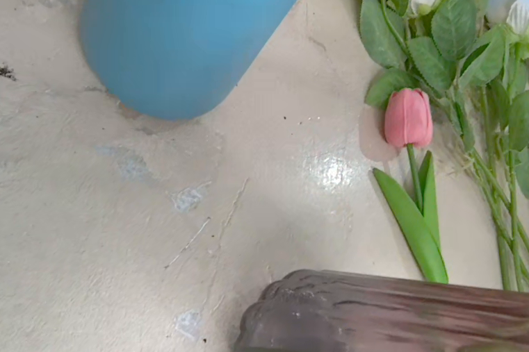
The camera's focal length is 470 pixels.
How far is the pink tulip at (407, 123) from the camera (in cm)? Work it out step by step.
Real size ≈ 4.0 cm
Opposite edges: (406, 145), (410, 89)
Size in pixels = √((410 - 406)² + (145 - 89)²) = 56 px
Depth = focal length × real size / size in pixels = 470 × 4.0 / 56 = 33.6 cm
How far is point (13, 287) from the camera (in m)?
0.234
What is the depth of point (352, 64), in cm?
37.6
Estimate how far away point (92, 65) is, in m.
0.265
